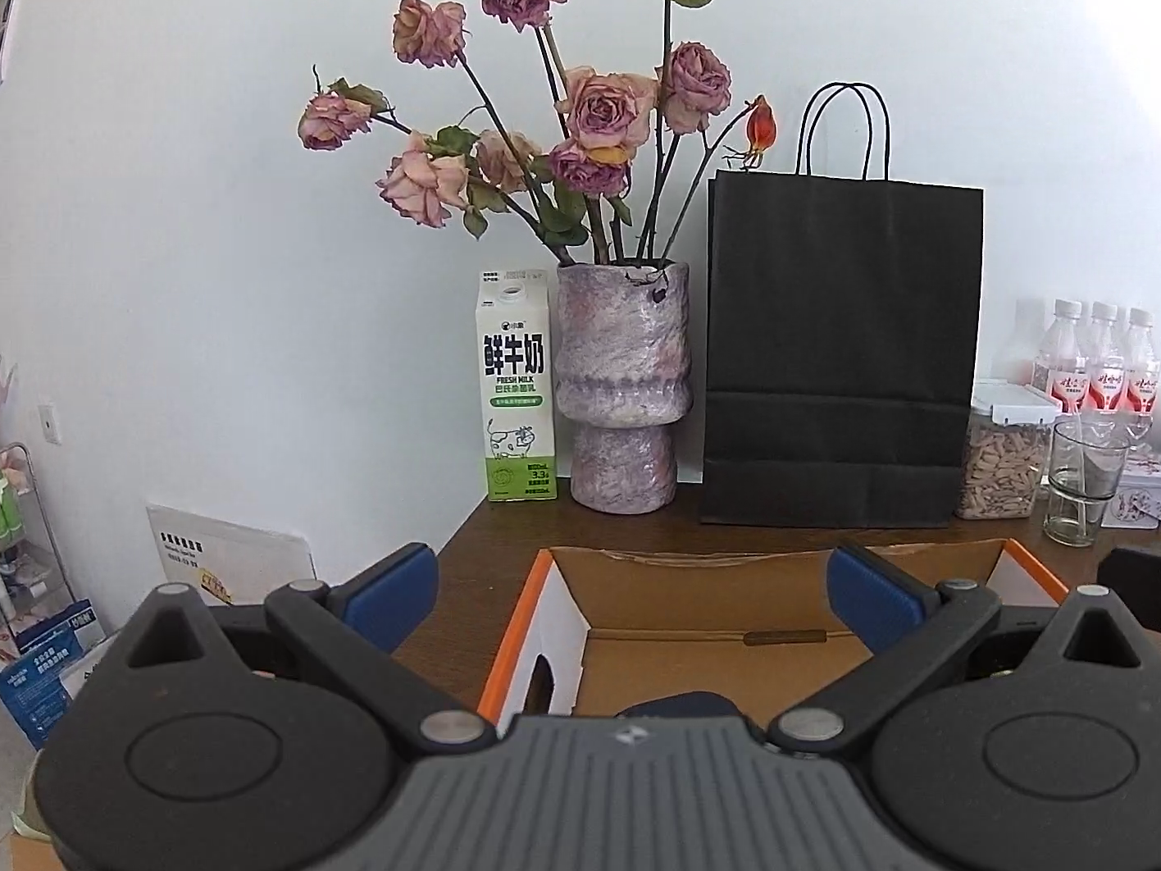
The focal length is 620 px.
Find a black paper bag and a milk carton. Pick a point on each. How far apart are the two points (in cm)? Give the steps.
Black paper bag: at (841, 286), depth ≈ 52.7 cm
Milk carton: at (517, 445), depth ≈ 61.6 cm
Offset in the image plane ≈ 34.0 cm
Depth offset = 61.6 - 52.7 = 8.9 cm
Total distance = sqrt(offset in the image plane^2 + depth offset^2) = sqrt(34.0^2 + 8.9^2) = 35.1 cm
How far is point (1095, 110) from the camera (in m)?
0.52
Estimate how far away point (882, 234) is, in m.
0.51
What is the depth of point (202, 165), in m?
0.69
